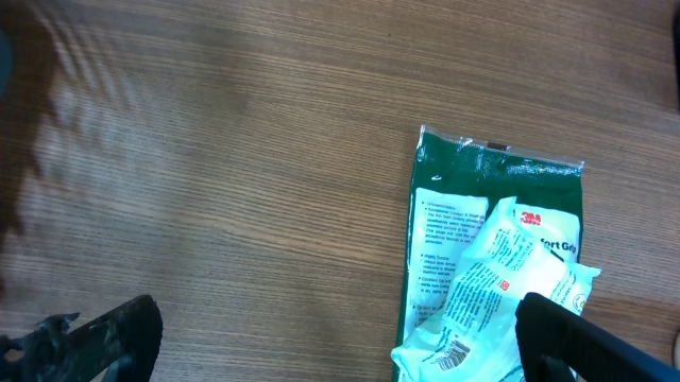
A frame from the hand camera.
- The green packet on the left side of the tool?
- nope
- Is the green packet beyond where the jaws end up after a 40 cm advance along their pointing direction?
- nope
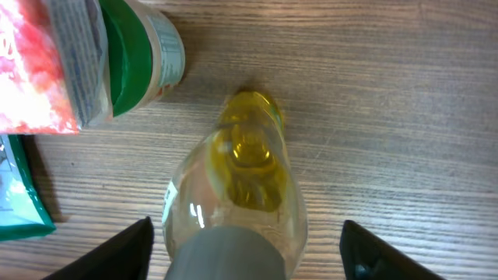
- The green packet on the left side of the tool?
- yep
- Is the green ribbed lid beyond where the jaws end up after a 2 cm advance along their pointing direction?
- yep
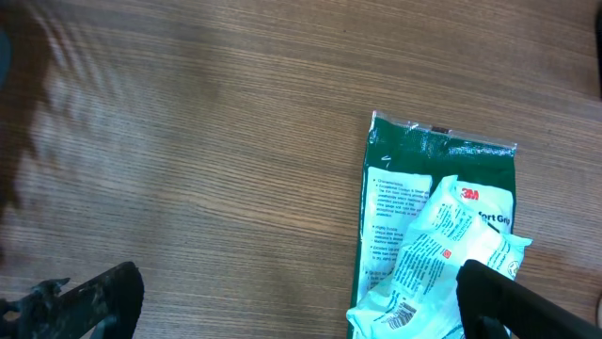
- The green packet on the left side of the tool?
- nope
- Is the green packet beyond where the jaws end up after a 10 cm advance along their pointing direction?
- yep
